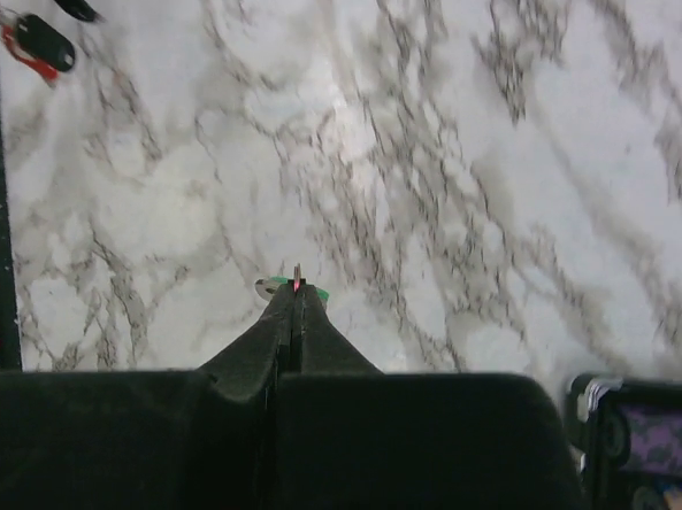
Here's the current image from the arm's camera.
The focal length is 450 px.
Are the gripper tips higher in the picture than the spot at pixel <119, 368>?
yes
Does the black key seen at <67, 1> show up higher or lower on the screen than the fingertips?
higher
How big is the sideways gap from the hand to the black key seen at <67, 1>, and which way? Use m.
left by 0.181 metres
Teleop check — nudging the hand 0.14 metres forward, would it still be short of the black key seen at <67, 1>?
yes
